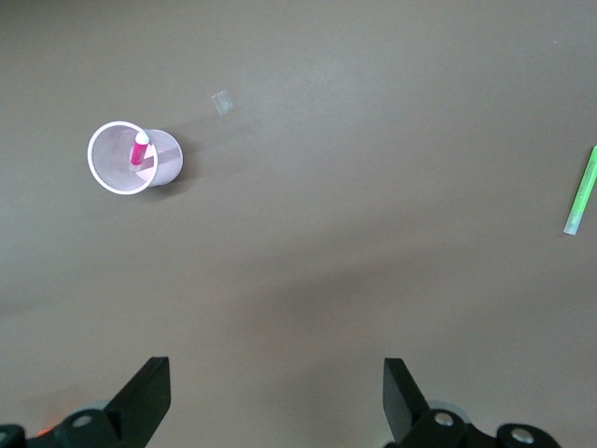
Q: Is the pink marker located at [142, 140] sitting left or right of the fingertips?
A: Left
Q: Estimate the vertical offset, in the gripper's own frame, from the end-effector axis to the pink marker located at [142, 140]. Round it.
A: Up by 0.14 m
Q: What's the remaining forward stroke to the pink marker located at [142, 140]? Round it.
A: About 0.28 m
